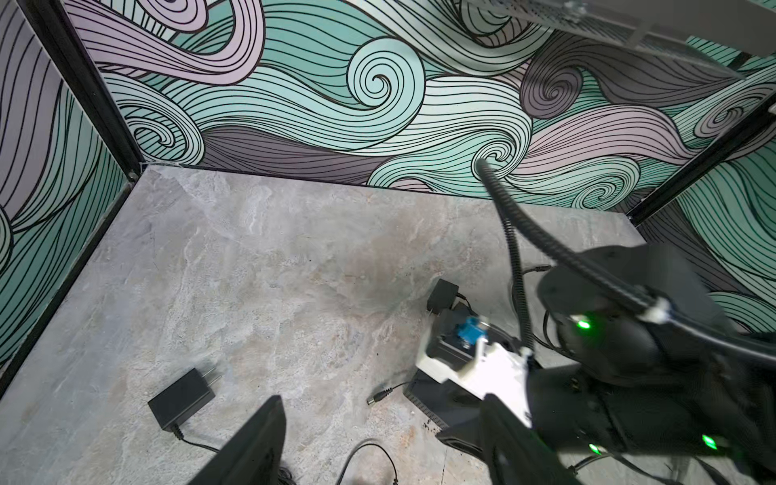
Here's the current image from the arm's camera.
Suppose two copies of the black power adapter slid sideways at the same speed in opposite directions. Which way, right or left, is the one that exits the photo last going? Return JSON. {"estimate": "right"}
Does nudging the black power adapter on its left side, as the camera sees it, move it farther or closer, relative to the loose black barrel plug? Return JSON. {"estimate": "closer"}
